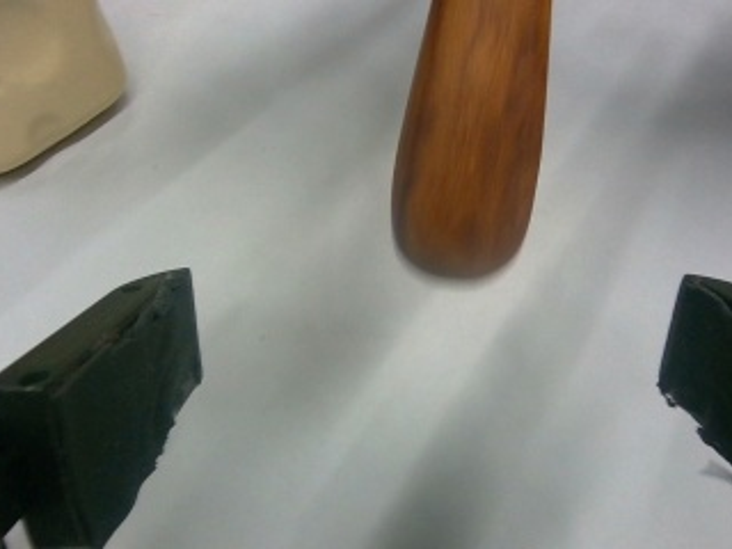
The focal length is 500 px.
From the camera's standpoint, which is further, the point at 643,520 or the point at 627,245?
the point at 627,245

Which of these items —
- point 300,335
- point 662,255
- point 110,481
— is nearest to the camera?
point 110,481

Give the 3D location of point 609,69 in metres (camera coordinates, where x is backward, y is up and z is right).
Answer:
(-0.255, 0.108, 0.128)

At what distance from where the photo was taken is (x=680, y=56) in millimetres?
265

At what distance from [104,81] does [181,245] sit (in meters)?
0.081

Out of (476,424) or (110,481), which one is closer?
(110,481)

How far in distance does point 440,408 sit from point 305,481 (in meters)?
0.045

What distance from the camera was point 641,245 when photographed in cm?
19.1

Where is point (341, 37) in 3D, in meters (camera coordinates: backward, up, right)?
(-0.260, 0.124, -0.012)

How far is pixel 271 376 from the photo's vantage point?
157mm

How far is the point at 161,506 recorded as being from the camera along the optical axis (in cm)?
13.6

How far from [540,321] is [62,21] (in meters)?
0.198

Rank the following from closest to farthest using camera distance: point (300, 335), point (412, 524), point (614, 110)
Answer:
1. point (412, 524)
2. point (300, 335)
3. point (614, 110)

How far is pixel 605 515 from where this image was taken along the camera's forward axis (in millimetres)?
138

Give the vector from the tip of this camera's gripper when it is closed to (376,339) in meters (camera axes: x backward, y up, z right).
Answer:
(-0.052, -0.014, -0.010)

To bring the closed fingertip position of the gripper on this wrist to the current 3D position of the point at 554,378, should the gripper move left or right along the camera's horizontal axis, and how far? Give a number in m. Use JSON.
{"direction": "right", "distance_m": 0.048}

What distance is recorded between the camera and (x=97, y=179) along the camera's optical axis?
200 millimetres

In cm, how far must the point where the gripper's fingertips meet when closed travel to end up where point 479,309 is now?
6.6

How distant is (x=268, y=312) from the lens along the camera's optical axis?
0.170m

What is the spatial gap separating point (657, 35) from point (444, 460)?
272 millimetres

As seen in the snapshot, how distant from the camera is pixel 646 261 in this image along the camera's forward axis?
0.187 m

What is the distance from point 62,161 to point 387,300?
0.145m

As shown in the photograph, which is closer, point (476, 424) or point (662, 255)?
point (476, 424)

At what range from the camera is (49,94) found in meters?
0.186

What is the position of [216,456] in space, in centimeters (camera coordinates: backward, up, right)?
(-14.4, -5.2, -4.3)

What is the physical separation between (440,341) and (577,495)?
0.060 m

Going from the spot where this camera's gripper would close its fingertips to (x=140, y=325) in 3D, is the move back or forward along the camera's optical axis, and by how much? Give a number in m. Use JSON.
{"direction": "back", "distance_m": 0.036}
